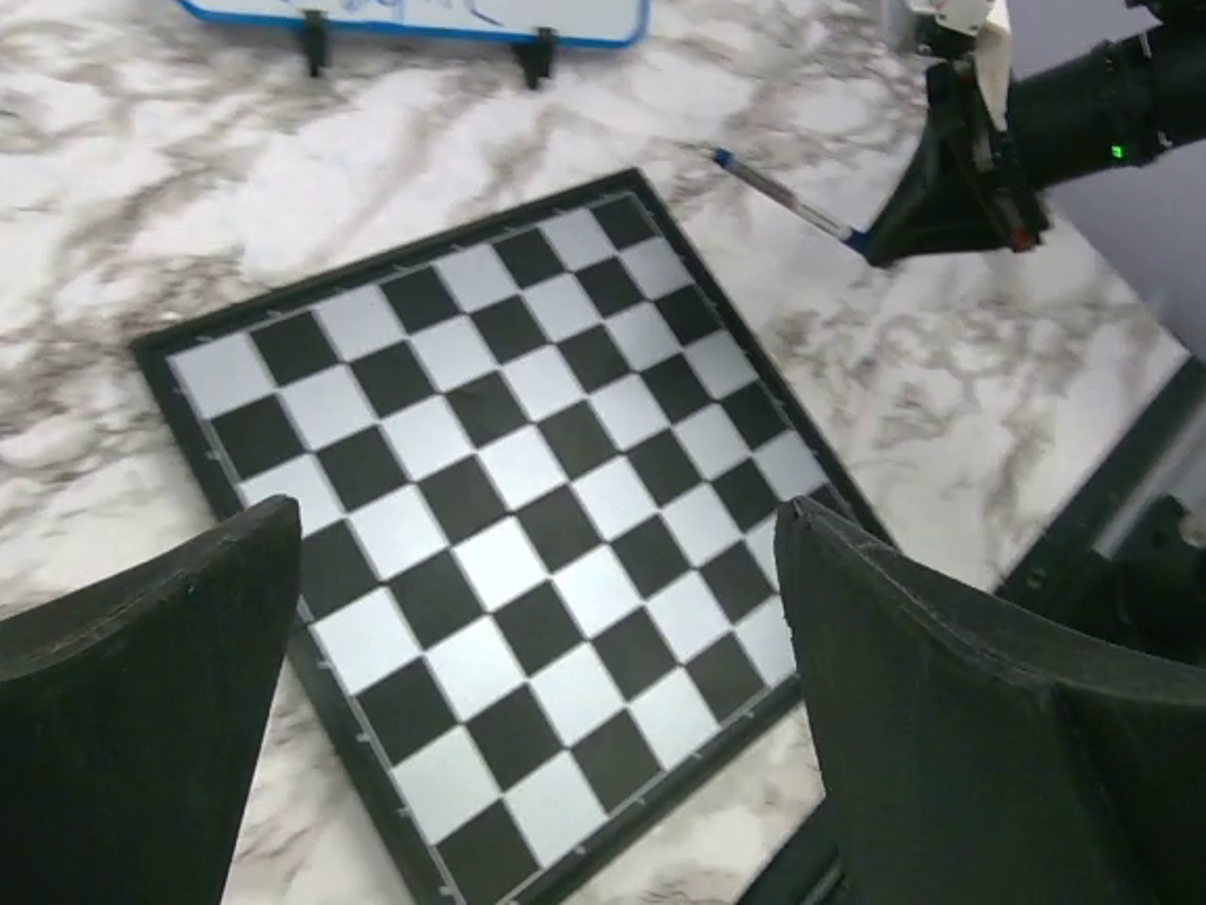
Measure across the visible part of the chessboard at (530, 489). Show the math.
Actual size ≈ 31.3 cm
Opposite edges: (406, 248), (687, 792)
Size in the image = √((687 - 406)² + (792 - 248)²) = 612 px
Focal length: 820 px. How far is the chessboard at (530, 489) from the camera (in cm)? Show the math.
Depth = focal length × actual size / size in the image = 820 × 31.3 / 612 = 41.9 cm
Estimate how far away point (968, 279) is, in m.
0.619
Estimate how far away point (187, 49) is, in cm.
48.0
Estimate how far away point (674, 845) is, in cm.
39.2
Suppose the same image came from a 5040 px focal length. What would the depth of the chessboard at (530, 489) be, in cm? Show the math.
Depth = focal length × actual size / size in the image = 5040 × 31.3 / 612 = 257.8 cm
